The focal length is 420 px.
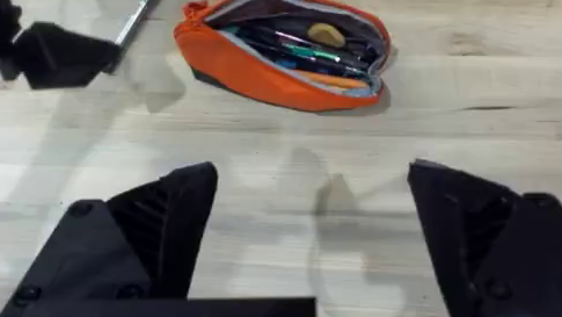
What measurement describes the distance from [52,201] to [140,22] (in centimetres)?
23.8

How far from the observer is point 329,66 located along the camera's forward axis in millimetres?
441

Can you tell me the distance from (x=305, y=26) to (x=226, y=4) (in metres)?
0.091

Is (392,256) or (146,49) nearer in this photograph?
(392,256)

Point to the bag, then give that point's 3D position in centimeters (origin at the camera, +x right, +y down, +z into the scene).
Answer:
[282,50], at (0.1, -11.5, 45.0)

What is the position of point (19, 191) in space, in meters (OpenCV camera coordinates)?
(-0.314, 0.039, 0.534)

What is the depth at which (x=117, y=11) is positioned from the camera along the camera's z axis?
530 millimetres

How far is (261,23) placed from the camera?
0.452 m

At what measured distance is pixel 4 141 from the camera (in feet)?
1.785

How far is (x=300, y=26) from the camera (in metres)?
0.450

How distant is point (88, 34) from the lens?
535 millimetres

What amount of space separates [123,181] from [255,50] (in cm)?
21.9

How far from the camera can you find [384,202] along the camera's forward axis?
452mm

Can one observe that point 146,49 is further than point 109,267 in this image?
Yes

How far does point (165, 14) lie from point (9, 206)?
29.7 centimetres

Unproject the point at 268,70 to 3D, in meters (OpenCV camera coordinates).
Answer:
(-0.012, -0.086, 0.413)

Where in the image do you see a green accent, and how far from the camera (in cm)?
(307, 52), 44.4 cm

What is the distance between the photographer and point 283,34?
453mm

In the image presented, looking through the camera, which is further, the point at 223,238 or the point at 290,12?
the point at 223,238
